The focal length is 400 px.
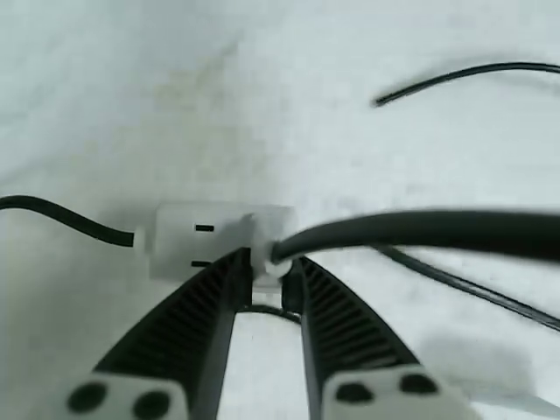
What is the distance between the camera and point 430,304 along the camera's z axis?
0.179m

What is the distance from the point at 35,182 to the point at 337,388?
0.165 metres

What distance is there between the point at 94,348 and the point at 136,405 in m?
0.120

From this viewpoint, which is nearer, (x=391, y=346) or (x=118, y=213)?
(x=391, y=346)

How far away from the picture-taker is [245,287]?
0.122 m

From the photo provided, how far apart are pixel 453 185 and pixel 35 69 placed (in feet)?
0.657

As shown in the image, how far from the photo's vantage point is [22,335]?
0.173 m

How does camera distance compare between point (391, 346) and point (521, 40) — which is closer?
point (391, 346)

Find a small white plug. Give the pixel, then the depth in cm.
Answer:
(276, 269), 12.3 cm

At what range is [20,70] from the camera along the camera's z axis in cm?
18.4

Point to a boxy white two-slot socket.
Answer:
(188, 240)

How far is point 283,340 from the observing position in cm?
17.7

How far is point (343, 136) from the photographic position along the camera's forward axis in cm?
18.1

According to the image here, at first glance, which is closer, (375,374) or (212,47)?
(375,374)

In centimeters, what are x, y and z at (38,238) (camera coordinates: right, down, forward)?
(-10.5, 1.5, 17.7)

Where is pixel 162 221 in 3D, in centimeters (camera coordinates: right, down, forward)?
(-4.1, 0.6, 14.3)

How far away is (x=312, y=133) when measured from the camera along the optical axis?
0.181 m

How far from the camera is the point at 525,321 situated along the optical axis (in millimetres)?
180
